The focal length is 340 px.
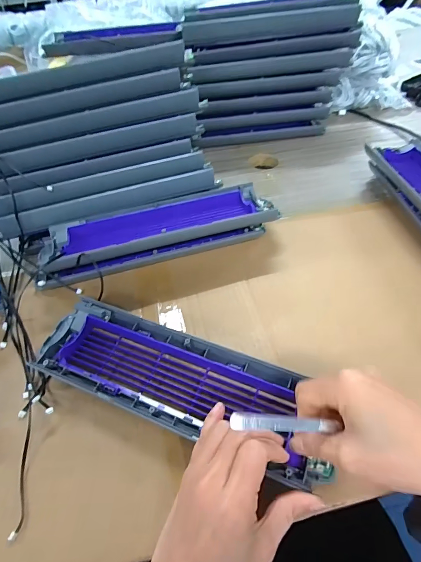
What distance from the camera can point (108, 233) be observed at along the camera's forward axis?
1.363 ft

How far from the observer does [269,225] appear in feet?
1.522

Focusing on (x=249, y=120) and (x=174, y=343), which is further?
(x=249, y=120)

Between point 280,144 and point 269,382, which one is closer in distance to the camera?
point 269,382

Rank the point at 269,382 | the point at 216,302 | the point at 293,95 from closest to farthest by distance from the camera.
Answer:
the point at 269,382 < the point at 216,302 < the point at 293,95

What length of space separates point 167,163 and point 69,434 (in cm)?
33.5

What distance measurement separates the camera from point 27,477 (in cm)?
27.7

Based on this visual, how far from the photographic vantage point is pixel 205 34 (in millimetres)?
524

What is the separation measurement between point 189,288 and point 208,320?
0.178ft

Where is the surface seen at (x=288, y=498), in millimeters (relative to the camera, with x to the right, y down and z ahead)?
(54, 150, 233)

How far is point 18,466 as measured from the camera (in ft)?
0.914

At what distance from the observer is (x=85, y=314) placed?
356mm

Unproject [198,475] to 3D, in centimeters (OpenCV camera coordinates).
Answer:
(-0.8, 12.9, 22.4)

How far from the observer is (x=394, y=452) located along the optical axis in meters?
0.194

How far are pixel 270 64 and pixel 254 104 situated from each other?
0.065m

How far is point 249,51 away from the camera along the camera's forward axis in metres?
0.555

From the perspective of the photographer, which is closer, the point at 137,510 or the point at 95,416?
the point at 137,510

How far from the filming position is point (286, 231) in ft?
1.486

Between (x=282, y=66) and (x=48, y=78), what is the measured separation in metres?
0.391

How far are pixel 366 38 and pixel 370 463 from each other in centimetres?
76.2

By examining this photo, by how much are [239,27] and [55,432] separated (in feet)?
2.002

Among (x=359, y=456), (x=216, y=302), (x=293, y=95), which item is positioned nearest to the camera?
(x=359, y=456)

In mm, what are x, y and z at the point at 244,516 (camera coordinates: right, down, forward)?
(20, 140, 200)
